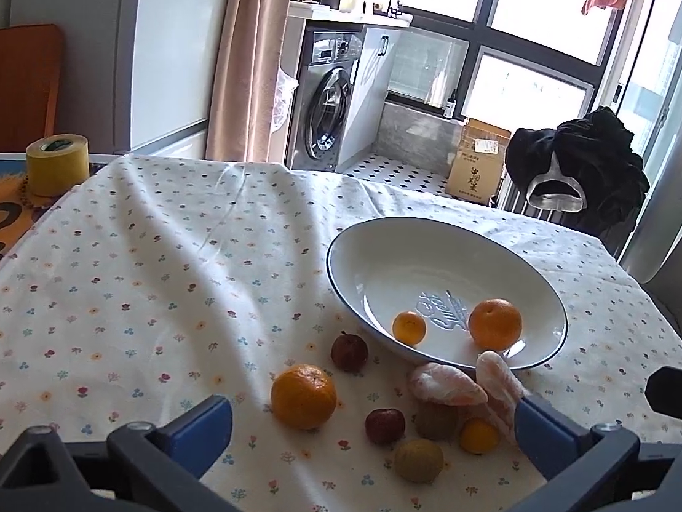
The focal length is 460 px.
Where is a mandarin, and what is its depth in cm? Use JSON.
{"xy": [495, 322], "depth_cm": 34.3}
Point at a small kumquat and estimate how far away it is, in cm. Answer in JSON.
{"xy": [409, 326], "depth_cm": 33.6}
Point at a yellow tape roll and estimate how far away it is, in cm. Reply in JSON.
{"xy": [56, 165], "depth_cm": 40.5}
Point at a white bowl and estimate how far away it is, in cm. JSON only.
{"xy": [381, 263], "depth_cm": 41.5}
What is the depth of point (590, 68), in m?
2.324
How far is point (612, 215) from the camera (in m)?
1.184
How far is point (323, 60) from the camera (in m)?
1.660
